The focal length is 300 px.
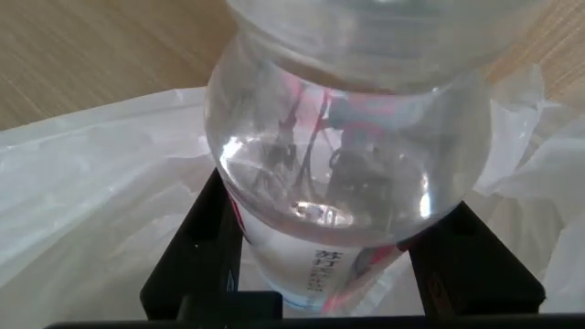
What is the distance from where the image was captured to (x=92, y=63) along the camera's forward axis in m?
0.202

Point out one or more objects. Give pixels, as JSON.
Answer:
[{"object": "clear bottle", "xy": [338, 183]}, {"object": "shopping bag", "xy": [91, 191]}]

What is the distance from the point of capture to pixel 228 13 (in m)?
0.235
